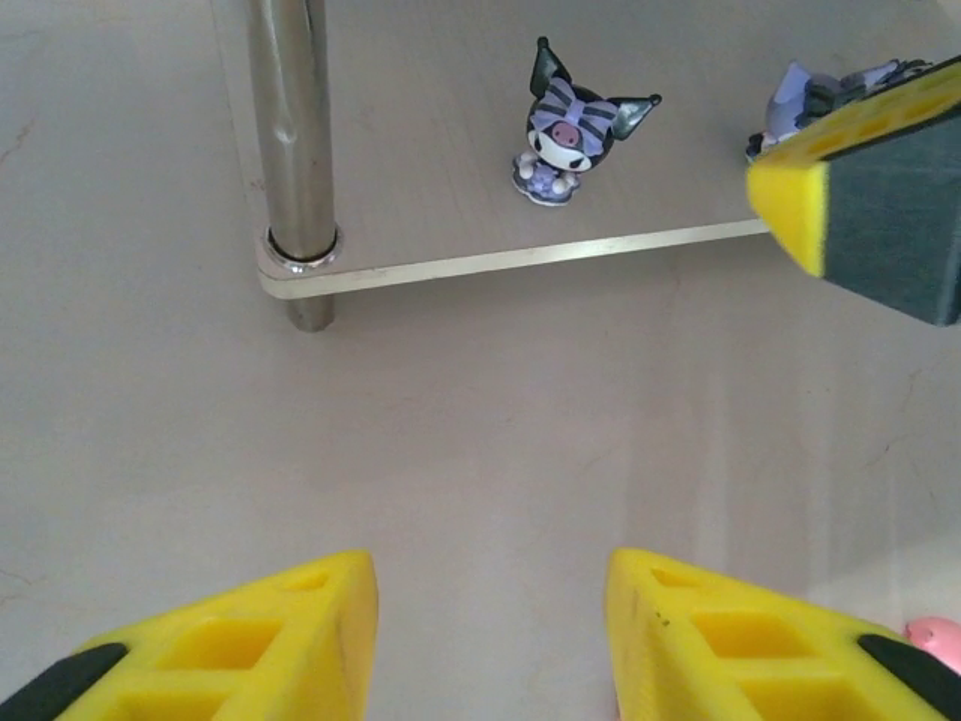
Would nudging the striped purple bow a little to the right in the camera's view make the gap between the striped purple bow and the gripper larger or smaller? larger
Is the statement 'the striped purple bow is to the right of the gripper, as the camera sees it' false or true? true
